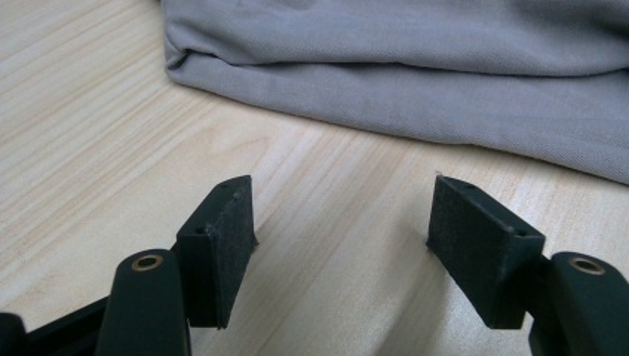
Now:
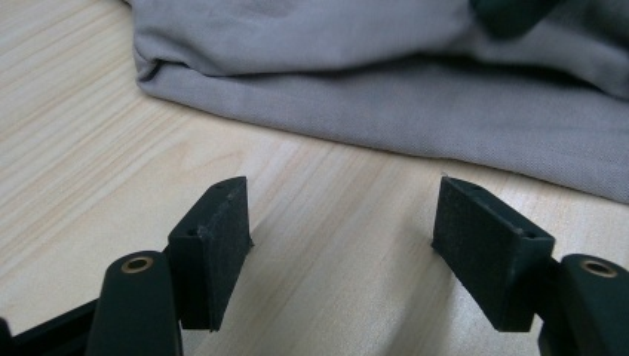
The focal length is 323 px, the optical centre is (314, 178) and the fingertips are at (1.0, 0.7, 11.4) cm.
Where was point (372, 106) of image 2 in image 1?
[394, 95]
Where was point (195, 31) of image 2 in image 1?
[226, 21]
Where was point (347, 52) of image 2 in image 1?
[377, 43]
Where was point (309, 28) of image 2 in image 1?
[333, 20]
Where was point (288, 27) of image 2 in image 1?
[313, 18]
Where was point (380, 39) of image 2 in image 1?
[408, 34]
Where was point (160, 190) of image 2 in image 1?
[190, 172]
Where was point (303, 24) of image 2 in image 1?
[327, 16]
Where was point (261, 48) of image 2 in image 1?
[294, 35]
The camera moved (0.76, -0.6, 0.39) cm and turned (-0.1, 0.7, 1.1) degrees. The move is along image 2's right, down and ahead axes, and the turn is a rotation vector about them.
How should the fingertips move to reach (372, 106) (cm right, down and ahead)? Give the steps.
Match in image 1: (394, 95)
Lens distortion: small
Corrected for the turn = (394, 95) rotated by (0.1, -0.7, -1.1) degrees = (388, 93)
Shift in x = 388 - 372 = 16 px
Pixels from centre = 388 - 314 = 74 px
Depth = (focal length * move right - pixels from centre * move ahead) / shift = (323 * 0.76 - 74 * 0.39) / 16 = (245.48 - 28.86) / 16 = 216.62 / 16 = 13.5 cm
Right of the camera = (x - centre x) * depth / focal length = (372 - 314) * 13.5 / 323 = 2.4 cm
Down from the camera = (y - centre y) * depth / focal length = (106 - 178) * 13.5 / 323 = -3.0 cm
Offset = (right, down, depth) - fingertips = (2.4, -3.0, 13.5) - (1.0, 0.7, 11.4) = (1.4, -3.7, 2.1) cm
Is that point where the fingertips would close? no
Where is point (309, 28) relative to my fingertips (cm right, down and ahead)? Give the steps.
Match in image 1: (333, 20)
Lens distortion: small
Corrected for the turn = (333, 20) rotated by (0.1, -0.7, -1.1) degrees = (326, 19)
Shift in x = 326 - 309 = 17 px
Pixels from centre = 326 - 314 = 12 px
Depth = (focal length * move right - pixels from centre * move ahead) / shift = (323 * 0.76 - 12 * 0.39) / 17 = (245.48 - 4.68) / 17 = 240.8 / 17 = 14.2 cm
Right of the camera = (x - centre x) * depth / focal length = (309 - 314) * 14.2 / 323 = -0.2 cm
Down from the camera = (y - centre y) * depth / focal length = (28 - 178) * 14.2 / 323 = -6.6 cm
Offset = (right, down, depth) - fingertips = (-0.2, -6.6, 14.2) - (1.0, 0.7, 11.4) = (-1.2, -7.3, 2.8) cm
Is that point where the fingertips would close? no
